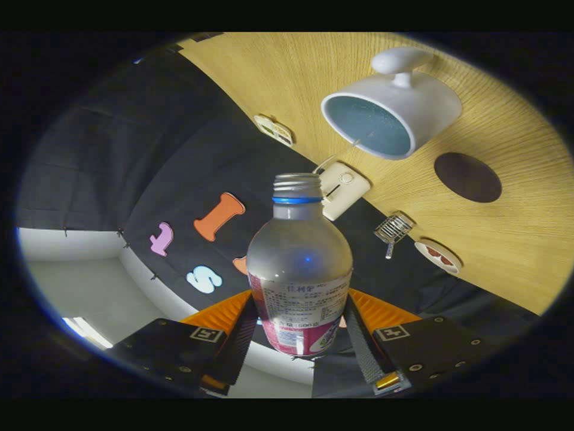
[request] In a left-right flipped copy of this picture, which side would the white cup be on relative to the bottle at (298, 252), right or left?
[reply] left
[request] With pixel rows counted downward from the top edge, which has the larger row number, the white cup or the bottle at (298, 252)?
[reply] the bottle
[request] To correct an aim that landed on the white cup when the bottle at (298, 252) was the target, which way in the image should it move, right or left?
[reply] left
